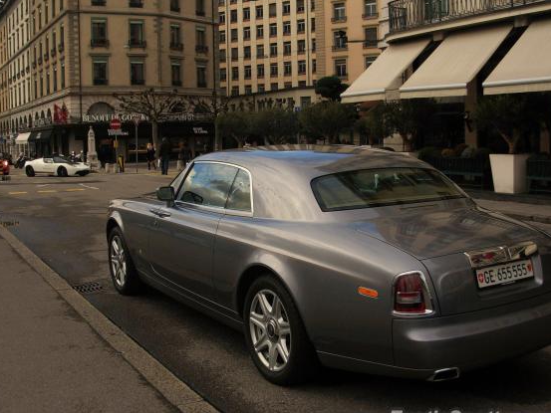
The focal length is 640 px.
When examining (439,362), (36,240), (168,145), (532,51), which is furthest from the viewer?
(168,145)

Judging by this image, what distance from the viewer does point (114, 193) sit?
21003mm

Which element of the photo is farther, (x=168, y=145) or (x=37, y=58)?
(x=37, y=58)

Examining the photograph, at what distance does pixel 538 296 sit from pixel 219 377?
2026mm

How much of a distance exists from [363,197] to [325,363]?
1153mm

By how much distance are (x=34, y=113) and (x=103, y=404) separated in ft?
252

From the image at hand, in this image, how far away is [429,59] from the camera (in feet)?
62.3

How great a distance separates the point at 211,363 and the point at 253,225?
1.03 metres

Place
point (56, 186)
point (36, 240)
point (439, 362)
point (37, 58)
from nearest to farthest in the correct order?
point (439, 362), point (36, 240), point (56, 186), point (37, 58)

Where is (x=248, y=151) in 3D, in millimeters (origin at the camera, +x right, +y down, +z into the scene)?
(-215, -437, 5102)

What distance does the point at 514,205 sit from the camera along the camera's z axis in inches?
579

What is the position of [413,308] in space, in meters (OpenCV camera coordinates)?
(0.71, 0.53, 3.34)

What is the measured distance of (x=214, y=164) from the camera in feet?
17.1

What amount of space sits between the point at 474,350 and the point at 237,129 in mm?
42677

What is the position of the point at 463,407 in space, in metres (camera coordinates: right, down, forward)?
(1.06, 1.13, 3.63)

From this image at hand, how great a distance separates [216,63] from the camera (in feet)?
220

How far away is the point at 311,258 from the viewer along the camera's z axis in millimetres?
3731

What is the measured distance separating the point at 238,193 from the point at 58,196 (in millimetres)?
16972

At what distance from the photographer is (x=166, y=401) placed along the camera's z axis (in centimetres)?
370

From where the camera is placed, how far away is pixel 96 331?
5102 mm

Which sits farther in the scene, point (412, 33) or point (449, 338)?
point (412, 33)

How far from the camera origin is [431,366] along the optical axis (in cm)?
329

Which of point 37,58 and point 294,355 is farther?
point 37,58
